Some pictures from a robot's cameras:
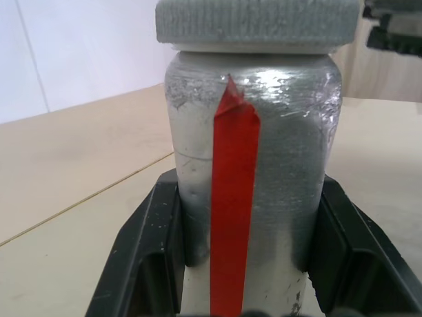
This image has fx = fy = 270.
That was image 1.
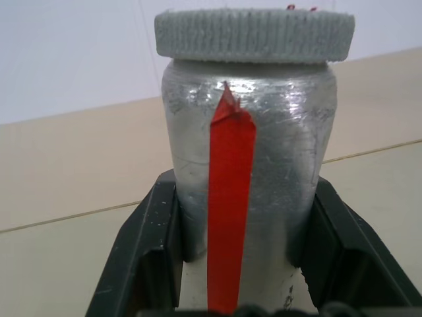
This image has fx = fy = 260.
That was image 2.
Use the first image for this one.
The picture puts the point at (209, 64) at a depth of 60 millimetres.
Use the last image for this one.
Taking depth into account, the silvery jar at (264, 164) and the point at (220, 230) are 19 millimetres apart.
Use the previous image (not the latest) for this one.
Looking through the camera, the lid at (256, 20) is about 53 millimetres away.
